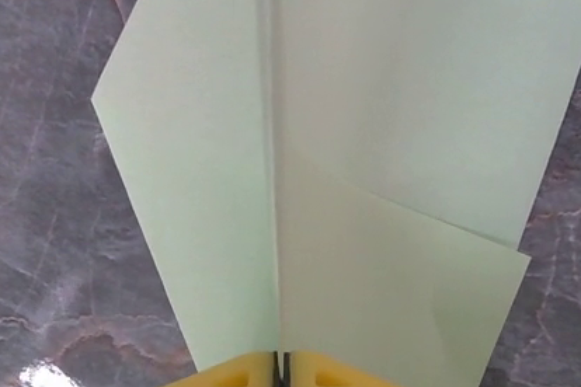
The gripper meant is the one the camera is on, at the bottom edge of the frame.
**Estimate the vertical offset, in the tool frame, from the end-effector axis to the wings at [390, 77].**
up by 4.0 cm

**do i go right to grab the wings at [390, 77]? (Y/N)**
Y

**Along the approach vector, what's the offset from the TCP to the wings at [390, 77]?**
4.3 cm

